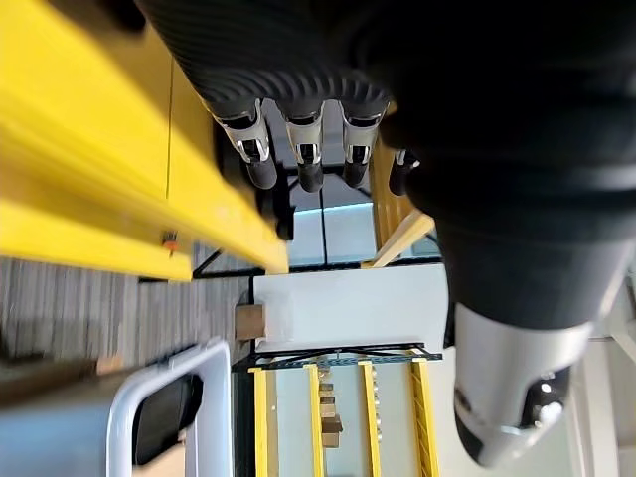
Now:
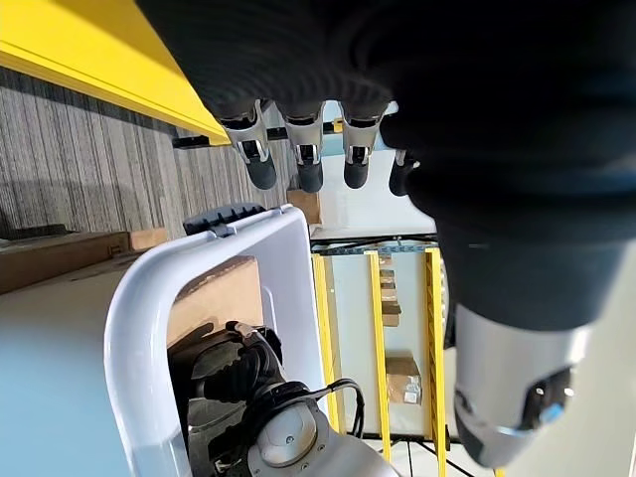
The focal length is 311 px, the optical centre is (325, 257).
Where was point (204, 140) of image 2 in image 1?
[168, 277]
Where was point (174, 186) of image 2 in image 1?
[134, 313]
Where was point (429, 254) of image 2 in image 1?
[362, 367]
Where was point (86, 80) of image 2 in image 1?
[94, 259]
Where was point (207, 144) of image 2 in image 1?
[170, 280]
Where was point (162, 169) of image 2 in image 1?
[127, 300]
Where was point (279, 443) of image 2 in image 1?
out of view
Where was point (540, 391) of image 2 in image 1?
on the gripper
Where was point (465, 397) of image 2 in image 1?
on the gripper
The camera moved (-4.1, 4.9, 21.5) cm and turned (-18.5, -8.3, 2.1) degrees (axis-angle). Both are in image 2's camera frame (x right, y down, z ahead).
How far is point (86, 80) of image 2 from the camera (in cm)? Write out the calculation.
In image 1: (94, 259)
Lens distortion: small
Corrected for the turn = (94, 259) rotated by (18.5, 8.3, -2.1) degrees = (148, 167)
Disparity in y = 167 - 80 = 87 px
Pixels from centre = 167 - 257 = -90 px
Depth = (focal length · move down - pixels from centre · move ahead) / disparity = (311 · 4.9 - (-90) · 21.5) / 87 = (1523.9 - (-1935)) / 87 = 3458.9 / 87 = 39.8 cm
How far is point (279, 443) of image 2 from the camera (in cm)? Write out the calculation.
In image 1: out of view, so can't triangulate
Depth by eye ≈ 19.5 cm
